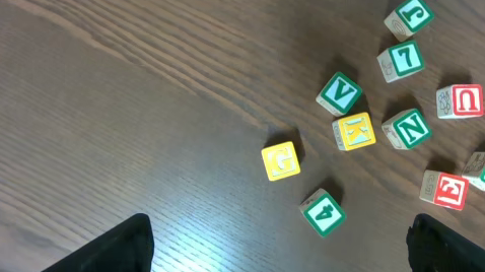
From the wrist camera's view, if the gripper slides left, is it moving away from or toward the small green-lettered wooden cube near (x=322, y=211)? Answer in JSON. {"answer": "away from"}
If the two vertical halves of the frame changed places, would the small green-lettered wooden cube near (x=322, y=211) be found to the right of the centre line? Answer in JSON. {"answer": "no"}
